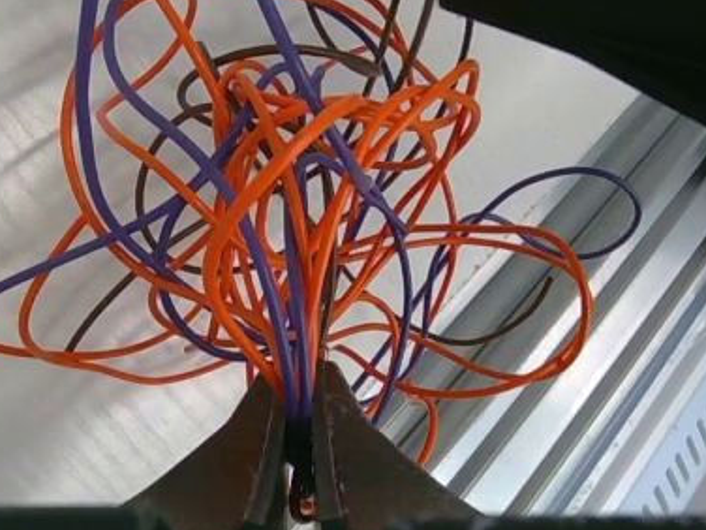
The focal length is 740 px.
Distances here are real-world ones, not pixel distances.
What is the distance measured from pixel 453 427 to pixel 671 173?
16.4 centimetres

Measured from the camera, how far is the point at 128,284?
0.189 metres

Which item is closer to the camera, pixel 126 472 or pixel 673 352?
pixel 126 472

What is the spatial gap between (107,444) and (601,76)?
9.44 inches

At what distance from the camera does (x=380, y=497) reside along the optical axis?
0.262 ft

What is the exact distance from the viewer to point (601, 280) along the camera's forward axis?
310 millimetres

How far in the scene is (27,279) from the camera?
0.556 ft

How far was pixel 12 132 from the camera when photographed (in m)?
0.173

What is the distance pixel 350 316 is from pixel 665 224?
0.181 m

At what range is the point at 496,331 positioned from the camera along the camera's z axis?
0.273m

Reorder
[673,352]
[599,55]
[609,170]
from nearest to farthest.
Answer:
[599,55]
[609,170]
[673,352]

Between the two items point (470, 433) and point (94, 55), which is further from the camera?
point (470, 433)

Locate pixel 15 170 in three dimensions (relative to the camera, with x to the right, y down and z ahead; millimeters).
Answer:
(-83, -23, 173)

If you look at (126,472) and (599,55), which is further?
(126,472)

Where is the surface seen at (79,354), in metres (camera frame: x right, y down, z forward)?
(-0.070, 0.023, 0.180)

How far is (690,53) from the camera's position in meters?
0.131

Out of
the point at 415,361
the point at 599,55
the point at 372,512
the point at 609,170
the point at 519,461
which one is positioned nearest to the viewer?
the point at 372,512

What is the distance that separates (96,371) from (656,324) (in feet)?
0.813

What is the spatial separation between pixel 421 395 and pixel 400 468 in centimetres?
15.4

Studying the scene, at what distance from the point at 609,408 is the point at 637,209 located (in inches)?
3.37

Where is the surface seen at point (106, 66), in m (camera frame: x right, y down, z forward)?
(-0.065, -0.051, 0.187)

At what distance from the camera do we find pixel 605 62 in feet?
0.451

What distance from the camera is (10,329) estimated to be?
0.172 meters
